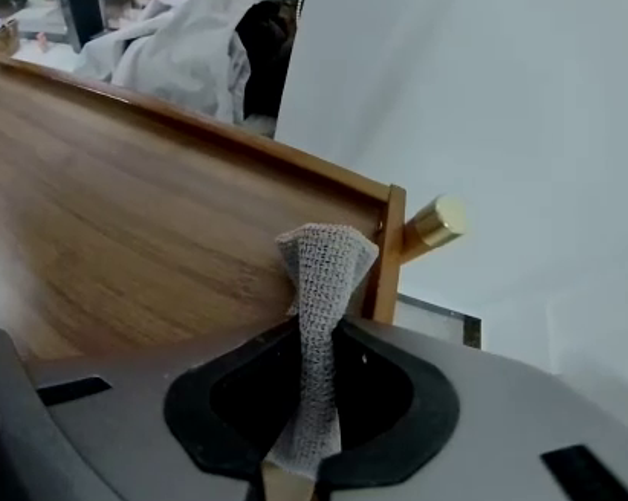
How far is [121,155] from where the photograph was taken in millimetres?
122

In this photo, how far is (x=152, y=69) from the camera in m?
0.231

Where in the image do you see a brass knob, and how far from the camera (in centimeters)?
(436, 220), 11.2 centimeters

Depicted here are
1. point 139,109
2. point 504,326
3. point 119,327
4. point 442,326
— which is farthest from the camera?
point 442,326

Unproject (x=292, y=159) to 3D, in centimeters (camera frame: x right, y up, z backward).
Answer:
(-1.4, 5.7, -13.7)

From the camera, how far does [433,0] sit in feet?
0.392

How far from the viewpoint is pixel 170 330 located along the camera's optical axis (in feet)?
0.351

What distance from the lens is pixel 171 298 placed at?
11.1cm

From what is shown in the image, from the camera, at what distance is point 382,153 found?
0.315 metres

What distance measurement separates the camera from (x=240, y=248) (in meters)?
0.127

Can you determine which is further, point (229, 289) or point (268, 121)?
point (268, 121)

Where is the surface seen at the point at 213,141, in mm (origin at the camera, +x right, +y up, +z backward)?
(-69, 71, -136)

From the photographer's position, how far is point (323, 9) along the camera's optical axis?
153 mm

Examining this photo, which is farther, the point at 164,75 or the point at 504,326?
the point at 504,326

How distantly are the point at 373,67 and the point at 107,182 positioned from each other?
271 mm

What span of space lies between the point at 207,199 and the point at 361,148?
260 millimetres

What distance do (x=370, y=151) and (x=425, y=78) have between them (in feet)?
0.441
